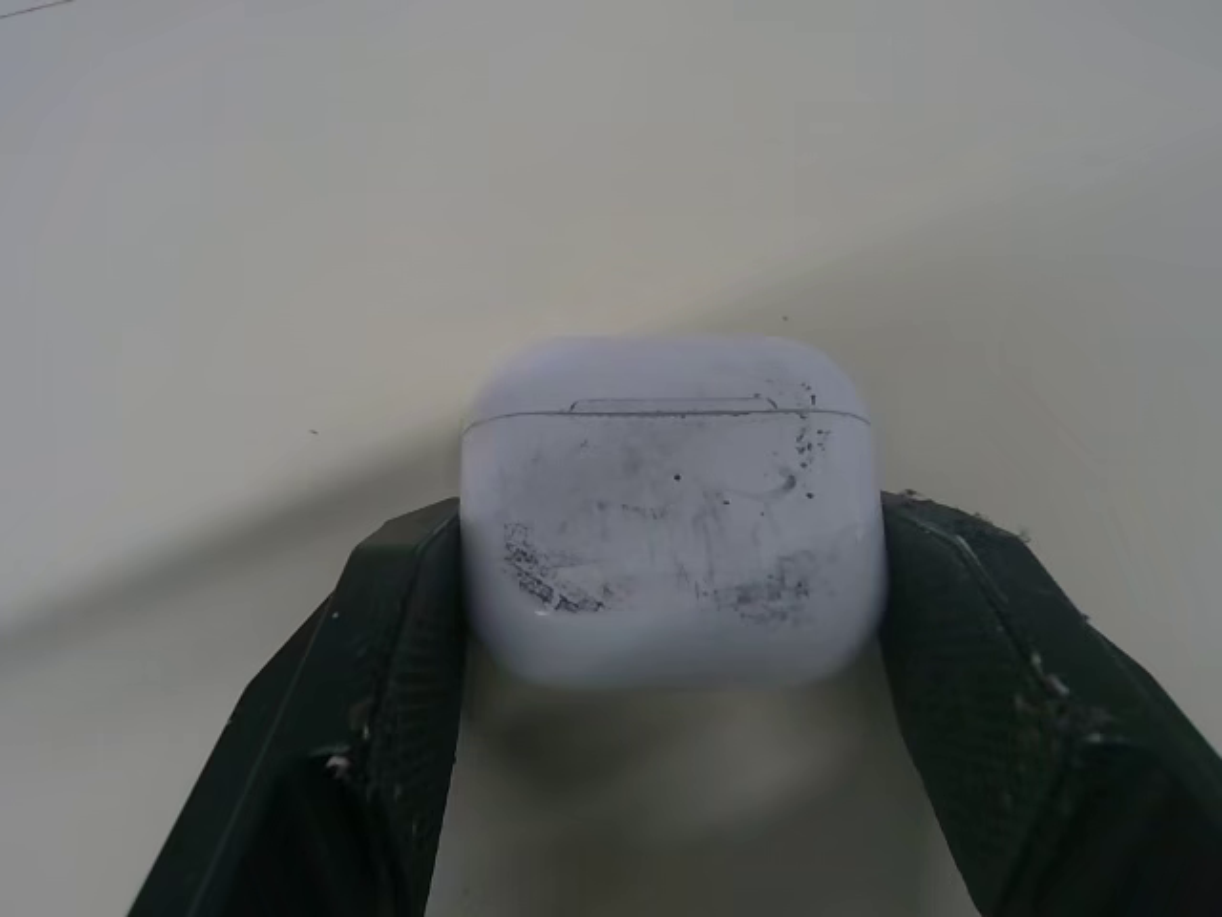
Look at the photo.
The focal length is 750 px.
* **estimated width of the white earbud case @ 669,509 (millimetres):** 48
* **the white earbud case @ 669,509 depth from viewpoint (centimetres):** 8.2
